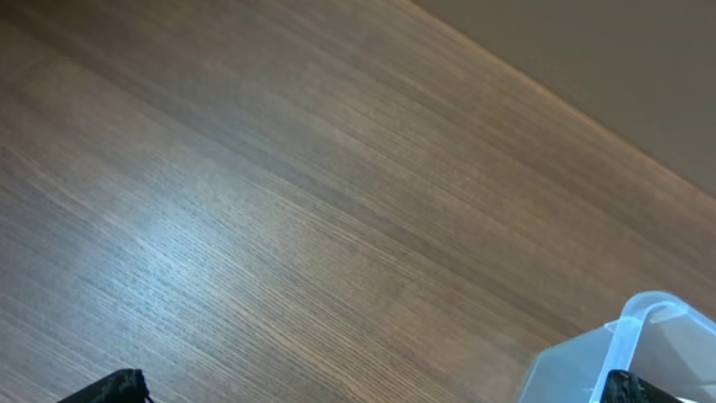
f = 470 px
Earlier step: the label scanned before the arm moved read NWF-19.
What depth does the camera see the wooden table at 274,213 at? 40.2 cm.
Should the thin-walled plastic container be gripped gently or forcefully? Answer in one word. Gently
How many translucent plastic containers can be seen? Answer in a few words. One container
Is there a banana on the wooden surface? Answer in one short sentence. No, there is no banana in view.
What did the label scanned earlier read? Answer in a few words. It read NWF-19
